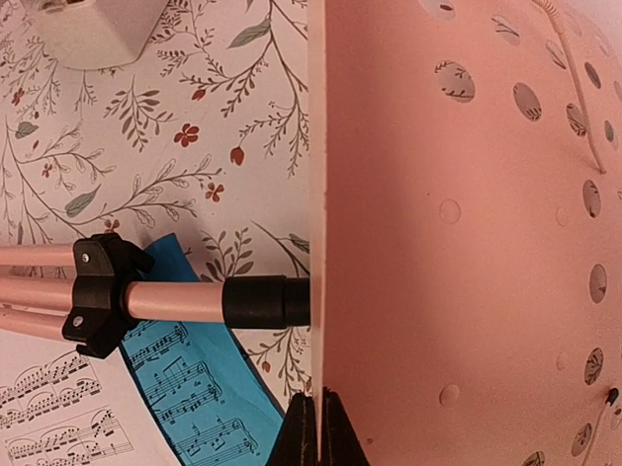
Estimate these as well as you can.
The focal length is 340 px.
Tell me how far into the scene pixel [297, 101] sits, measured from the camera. 20.6 cm
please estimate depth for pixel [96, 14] 16.3 cm
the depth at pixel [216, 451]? 17.2 cm
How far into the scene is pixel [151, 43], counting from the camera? 21.8 cm
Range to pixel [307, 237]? 19.2 cm
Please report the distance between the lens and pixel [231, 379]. 17.9 cm
